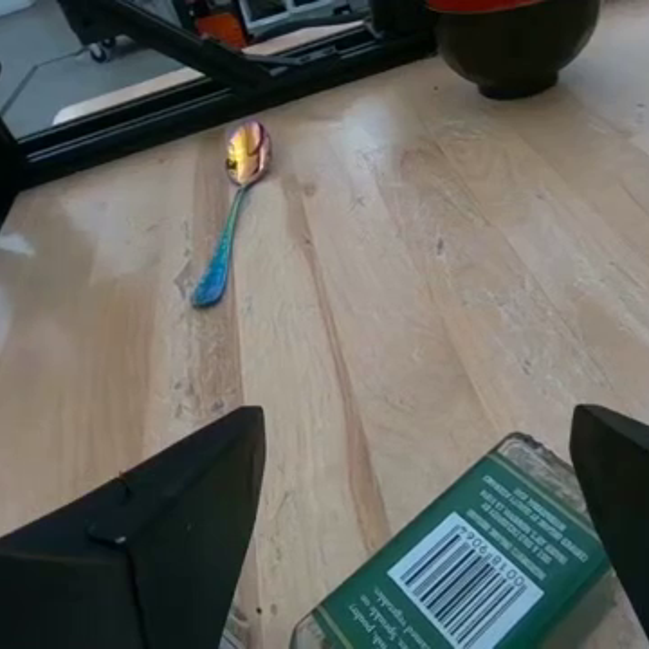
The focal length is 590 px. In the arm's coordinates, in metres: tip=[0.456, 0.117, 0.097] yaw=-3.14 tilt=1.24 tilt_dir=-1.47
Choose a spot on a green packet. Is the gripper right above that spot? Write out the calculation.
Green packet: pixel (489, 554)
Where the gripper would land: (460, 554)
Error right in the picture ≈ 0.007 m
Error up in the picture ≈ 0.000 m
Picture right, in the arm's axes = (cos(yaw), sin(yaw)) = (cos(-3.14), sin(-3.14)) = (-1.000, -0.002)
Picture up, in the arm's axes = (-sin(yaw), cos(yaw)) = (0.002, -1.000)
Move = error right × picture right + error up × picture up = 0.007 × (-1.000, -0.002) + 0.000 × (0.002, -1.000) = (-0.007, 0.000) m
Goal = tip + move = (0.456, 0.117) + (-0.007, 0.000) = (0.449, 0.117) m
Length of the move = √((-0.007)² + 0.000²) = 0.007 m
Lined up (within 0.02 m)? 0.007 < 0.02, so yes
